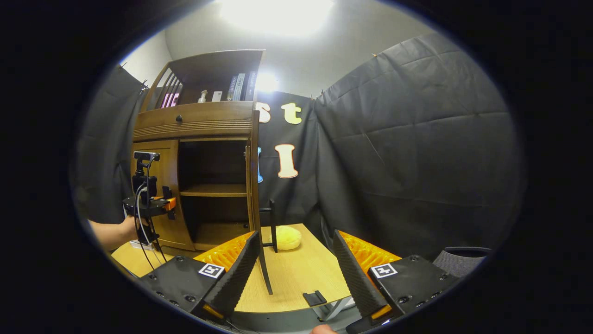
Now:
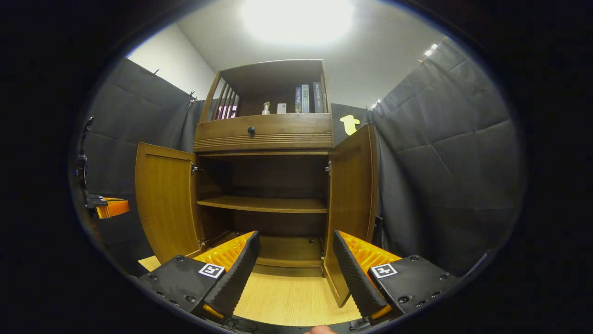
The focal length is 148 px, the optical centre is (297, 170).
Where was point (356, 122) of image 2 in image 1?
[298, 110]
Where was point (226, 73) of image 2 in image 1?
[174, 64]
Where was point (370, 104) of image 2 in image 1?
[316, 94]
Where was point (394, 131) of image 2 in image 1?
[333, 120]
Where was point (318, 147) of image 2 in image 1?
[237, 133]
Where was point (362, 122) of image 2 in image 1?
[303, 110]
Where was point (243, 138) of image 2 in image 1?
[173, 126]
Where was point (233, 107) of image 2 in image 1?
[175, 95]
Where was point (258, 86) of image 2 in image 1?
[201, 74]
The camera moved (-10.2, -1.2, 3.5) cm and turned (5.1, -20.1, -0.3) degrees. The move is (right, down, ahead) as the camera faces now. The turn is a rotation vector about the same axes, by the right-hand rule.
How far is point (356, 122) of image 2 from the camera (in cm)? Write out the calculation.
In image 1: (298, 110)
Lens distortion: too large to triangulate
Depth: about 140.9 cm
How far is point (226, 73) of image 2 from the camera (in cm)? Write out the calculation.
In image 1: (174, 64)
Lens distortion: too large to triangulate
Depth: about 64.4 cm
